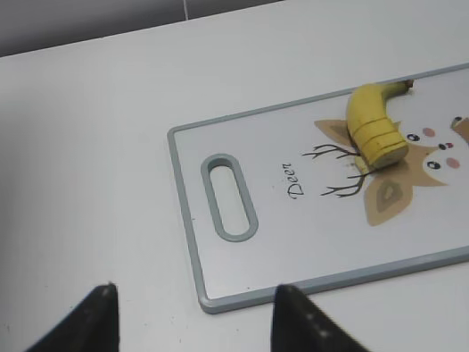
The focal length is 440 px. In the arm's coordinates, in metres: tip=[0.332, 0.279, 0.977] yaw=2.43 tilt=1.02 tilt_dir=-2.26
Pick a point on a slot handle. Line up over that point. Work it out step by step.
Slot handle: at (228, 197)
Where the gripper would land: below the picture
Error right in the picture ≈ 0.029 m
Error up in the picture ≈ 0.216 m
Picture right, in the arm's axes = (cos(yaw), sin(yaw)) = (cos(2.43), sin(2.43)) = (-0.757, 0.653)
Picture up, in the arm's axes = (-sin(yaw), cos(yaw)) = (-0.653, -0.757)
Move = error right * picture right + error up * picture up = 0.029 * (-0.757, 0.653) + 0.216 * (-0.653, -0.757) = (-0.163, -0.145) m
Target = tip + move = (0.332, 0.279) + (-0.163, -0.145) = (0.169, 0.134) m
Length of the move = sqrt((-0.163)^2 + (-0.145)^2) = 0.218 m
Lined up to begin with (within 0.02 m)? 0.218 >= 0.02, so no
